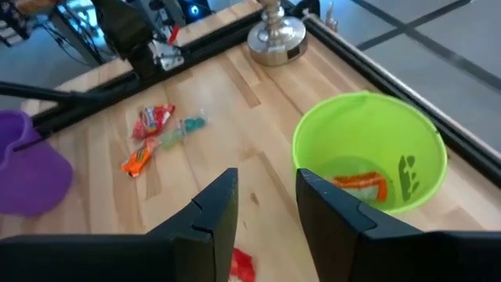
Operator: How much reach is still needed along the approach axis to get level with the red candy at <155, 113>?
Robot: 392 millimetres
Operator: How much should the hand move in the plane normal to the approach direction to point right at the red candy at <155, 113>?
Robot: 197 millimetres to the left and 74 millimetres down
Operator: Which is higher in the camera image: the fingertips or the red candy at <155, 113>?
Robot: the red candy at <155, 113>
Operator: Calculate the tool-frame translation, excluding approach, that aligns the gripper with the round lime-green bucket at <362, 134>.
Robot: 141 millimetres to the right and 57 millimetres down
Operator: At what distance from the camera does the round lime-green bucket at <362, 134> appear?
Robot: 339 millimetres
